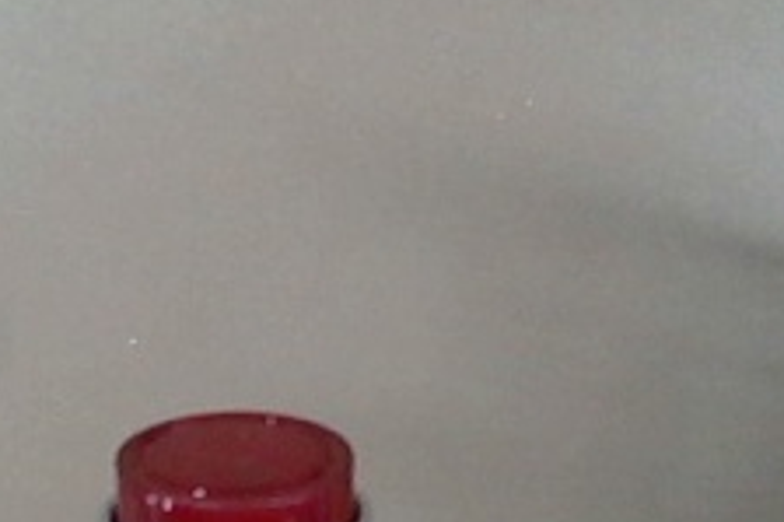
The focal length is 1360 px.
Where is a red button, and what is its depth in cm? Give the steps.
Pixel: (236, 492)
Edges: (120, 492), (351, 492)
Span in pixels = 351 - 120 = 231 px
True span ≈ 2.2 cm
Depth = focal length × true span / span in pixels = 1360 × 2.2 / 231 = 13.0 cm
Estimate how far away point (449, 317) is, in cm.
44.5
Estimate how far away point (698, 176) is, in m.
0.437
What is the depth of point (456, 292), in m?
0.443
